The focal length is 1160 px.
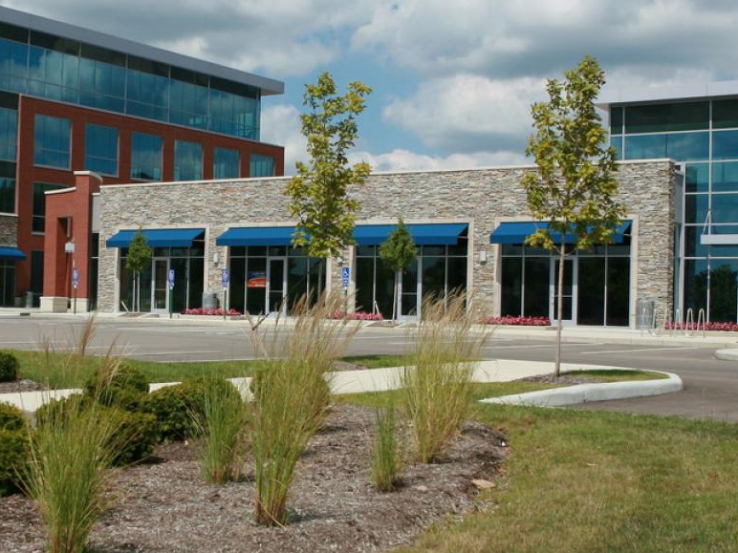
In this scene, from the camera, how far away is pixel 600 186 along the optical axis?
58.6 ft

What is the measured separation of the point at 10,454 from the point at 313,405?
2.05m

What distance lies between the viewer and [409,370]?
379 inches

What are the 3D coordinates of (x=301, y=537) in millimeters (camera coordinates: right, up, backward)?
(-366, -1400, -6241)

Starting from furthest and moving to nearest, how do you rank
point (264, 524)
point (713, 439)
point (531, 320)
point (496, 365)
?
point (531, 320)
point (496, 365)
point (713, 439)
point (264, 524)

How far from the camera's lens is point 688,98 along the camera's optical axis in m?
44.1

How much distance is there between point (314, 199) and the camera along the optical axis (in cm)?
2170

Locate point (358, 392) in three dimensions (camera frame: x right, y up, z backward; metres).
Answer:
(-0.14, -1.32, -13.36)

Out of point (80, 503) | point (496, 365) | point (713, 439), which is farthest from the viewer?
point (496, 365)

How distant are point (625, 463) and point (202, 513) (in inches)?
142

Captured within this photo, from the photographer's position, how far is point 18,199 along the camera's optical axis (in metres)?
56.9

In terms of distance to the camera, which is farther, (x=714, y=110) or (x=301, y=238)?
(x=714, y=110)

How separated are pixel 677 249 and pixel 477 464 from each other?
3347cm

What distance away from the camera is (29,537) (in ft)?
19.1

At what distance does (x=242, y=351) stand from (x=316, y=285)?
1762cm

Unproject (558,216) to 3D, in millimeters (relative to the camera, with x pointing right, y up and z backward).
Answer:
(2841, 915, -18194)

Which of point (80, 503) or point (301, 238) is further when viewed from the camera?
point (301, 238)

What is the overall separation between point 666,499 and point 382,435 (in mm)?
1807

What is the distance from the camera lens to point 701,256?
41.6 m

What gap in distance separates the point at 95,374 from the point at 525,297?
33.7 metres

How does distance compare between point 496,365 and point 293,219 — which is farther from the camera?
point 293,219

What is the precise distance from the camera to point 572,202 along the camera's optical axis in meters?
17.9

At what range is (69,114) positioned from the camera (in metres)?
59.4
